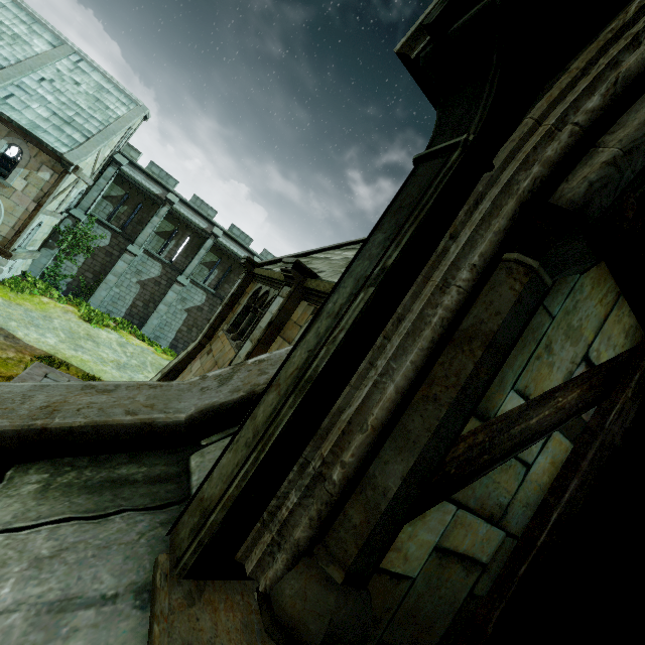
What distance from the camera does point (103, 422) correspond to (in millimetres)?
1627

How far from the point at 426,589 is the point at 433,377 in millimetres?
1423

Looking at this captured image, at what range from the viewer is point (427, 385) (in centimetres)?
112

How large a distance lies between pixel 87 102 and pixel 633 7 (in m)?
25.7

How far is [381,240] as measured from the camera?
1276mm

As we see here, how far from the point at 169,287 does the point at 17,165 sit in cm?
1039

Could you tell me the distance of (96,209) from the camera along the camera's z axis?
21781 mm

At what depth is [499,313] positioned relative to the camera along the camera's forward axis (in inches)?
43.4

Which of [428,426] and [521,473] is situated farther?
[521,473]

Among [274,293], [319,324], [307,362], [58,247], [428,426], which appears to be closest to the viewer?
[428,426]

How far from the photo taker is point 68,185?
18.3 meters

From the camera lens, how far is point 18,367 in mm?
11875

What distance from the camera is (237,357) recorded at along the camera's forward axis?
6797 millimetres

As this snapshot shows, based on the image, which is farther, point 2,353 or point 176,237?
point 176,237

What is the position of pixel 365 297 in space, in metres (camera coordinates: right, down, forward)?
(0.15, -0.09, 1.15)

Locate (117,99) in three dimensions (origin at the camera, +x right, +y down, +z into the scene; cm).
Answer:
(-1275, -1388, 2005)

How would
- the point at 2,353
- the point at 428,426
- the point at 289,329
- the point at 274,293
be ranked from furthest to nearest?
1. the point at 2,353
2. the point at 274,293
3. the point at 289,329
4. the point at 428,426

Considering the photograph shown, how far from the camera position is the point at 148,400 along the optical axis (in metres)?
1.91

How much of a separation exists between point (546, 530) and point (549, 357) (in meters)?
1.14

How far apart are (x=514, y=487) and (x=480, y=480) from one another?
332 millimetres

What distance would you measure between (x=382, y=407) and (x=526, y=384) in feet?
3.47

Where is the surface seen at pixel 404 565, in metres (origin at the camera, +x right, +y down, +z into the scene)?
(0.42, 1.24, 1.64)

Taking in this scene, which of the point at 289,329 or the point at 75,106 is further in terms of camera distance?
the point at 75,106
